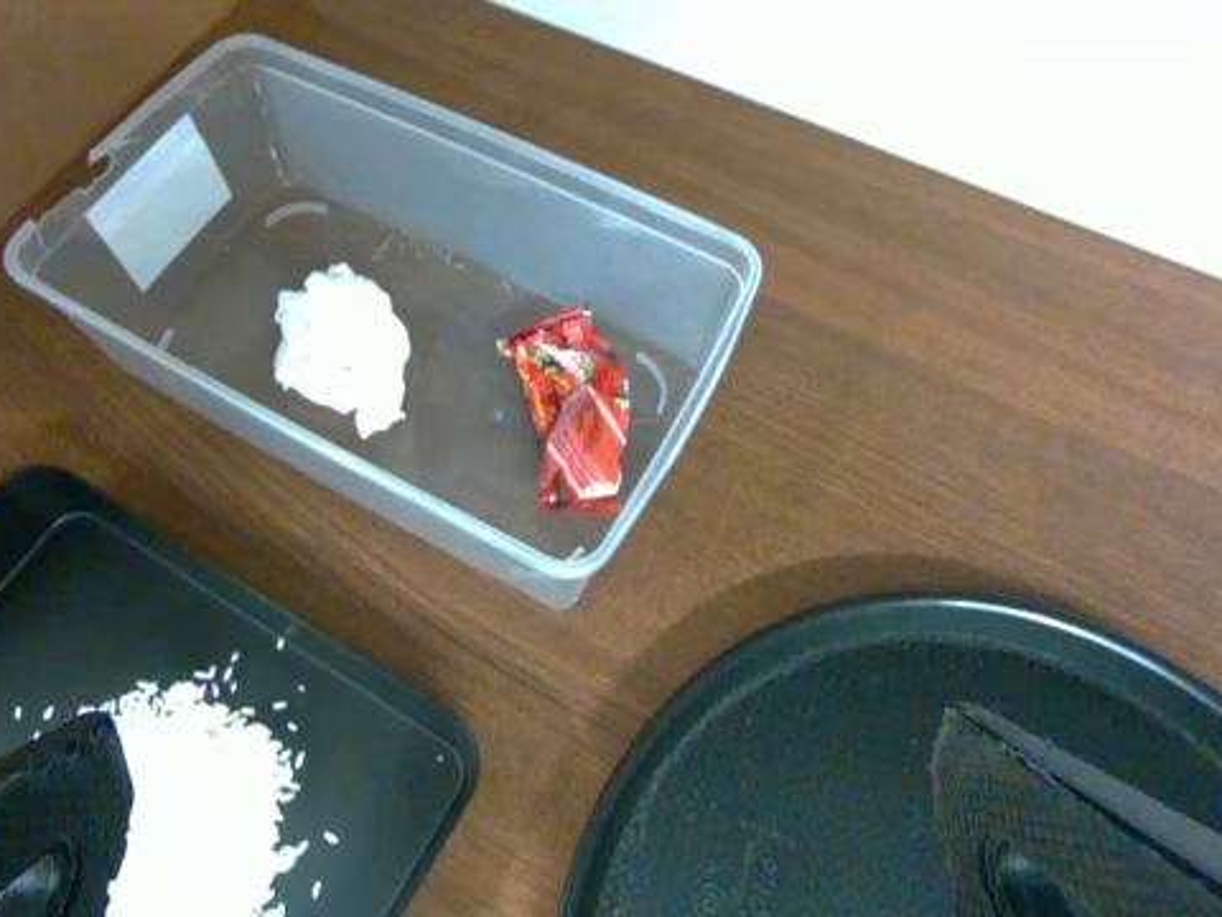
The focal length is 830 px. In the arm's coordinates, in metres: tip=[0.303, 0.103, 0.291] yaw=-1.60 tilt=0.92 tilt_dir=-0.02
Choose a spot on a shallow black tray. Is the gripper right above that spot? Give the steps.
Shallow black tray: pixel (62, 602)
Spot straight below the gripper: (536, 838)
Error right in the image ≈ -0.233 m
Error up in the image ≈ 0.102 m
Image right, in the arm's axes = (cos(yaw), sin(yaw)) = (cos(-1.60), sin(-1.60)) = (-0.029, -1.000)
Image up, in the arm's axes = (-sin(yaw), cos(yaw)) = (1.000, -0.029)
Move = error right * image right + error up * image up = -0.233 * (-0.029, -1.000) + 0.102 * (1.000, -0.029) = (0.109, 0.230) m
Target = tip + move = (0.303, 0.103) + (0.109, 0.230) = (0.412, 0.333) m
Distance to move = sqrt(0.109^2 + 0.230^2) = 0.255 m
Lined up (within 0.02 m)? 0.255 >= 0.02, so no
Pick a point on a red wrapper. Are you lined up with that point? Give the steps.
Red wrapper: pixel (571, 370)
Spot straight below the gripper: (536, 838)
Error right in the image ≈ 0.016 m
Error up in the image ≈ 0.220 m
Image right, in the arm's axes = (cos(yaw), sin(yaw)) = (cos(-1.60), sin(-1.60)) = (-0.029, -1.000)
Image up, in the arm's axes = (-sin(yaw), cos(yaw)) = (1.000, -0.029)
Move = error right * image right + error up * image up = 0.016 * (-0.029, -1.000) + 0.220 * (1.000, -0.029) = (0.220, -0.022) m
Target = tip + move = (0.303, 0.103) + (0.220, -0.022) = (0.523, 0.081) m
Distance to move = sqrt(0.220^2 + (-0.022)^2) = 0.221 m
Lined up (within 0.02 m)? 0.221 >= 0.02, so no
